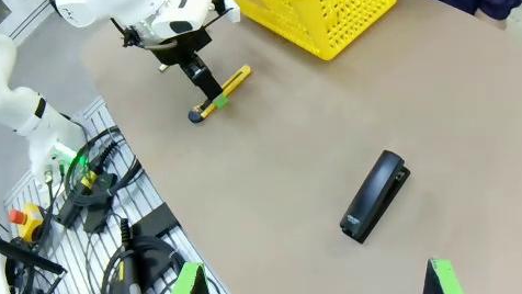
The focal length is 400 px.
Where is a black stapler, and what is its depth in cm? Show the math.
Location: (389, 173)
Endpoints: (349, 236), (400, 156)
Apparent size = sqrt((400 - 349)**2 + (236 - 156)**2) = 95 px
Physical size ~ 11.7 cm
Depth = focal length * physical size / apparent size = 400 * 11.7 / 95 = 49.3 cm
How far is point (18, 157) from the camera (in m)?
2.438
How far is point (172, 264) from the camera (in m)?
0.713
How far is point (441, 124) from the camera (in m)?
0.555
